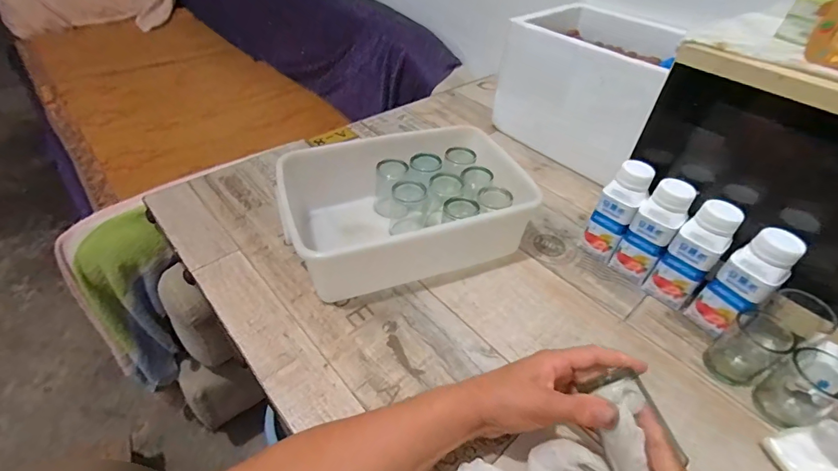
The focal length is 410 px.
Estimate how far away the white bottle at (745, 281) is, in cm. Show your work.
Edge pixels: (700, 326), (793, 233)
True size ≈ 14.8 cm
Size in pixels = √((793 − 700)² + (326 − 233)²) = 132 px
Distance = focal length × true size ÷ size in pixels = 410 × 14.8 ÷ 132 = 46.0 cm
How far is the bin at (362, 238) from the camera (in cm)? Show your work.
Edge pixels: (284, 234), (528, 174)
True size ≈ 35.0 cm
Size in pixels = √((528 − 284)² + (234 − 174)²) = 251 px
Distance = focal length × true size ÷ size in pixels = 410 × 35.0 ÷ 251 = 57.2 cm
